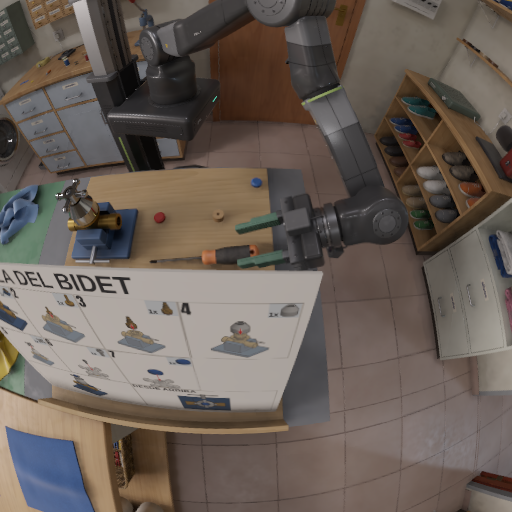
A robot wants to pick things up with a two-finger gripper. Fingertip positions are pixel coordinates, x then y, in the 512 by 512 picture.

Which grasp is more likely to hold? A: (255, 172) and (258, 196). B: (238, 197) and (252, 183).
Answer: A

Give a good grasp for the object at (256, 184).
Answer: [[255, 192], [257, 176]]

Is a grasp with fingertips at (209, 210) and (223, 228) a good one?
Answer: Yes

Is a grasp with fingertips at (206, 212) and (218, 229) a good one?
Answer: No

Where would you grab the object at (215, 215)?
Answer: [[207, 218], [229, 216]]

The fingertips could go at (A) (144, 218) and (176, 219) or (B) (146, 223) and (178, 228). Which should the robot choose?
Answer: A

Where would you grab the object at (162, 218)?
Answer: [[150, 224], [170, 213]]

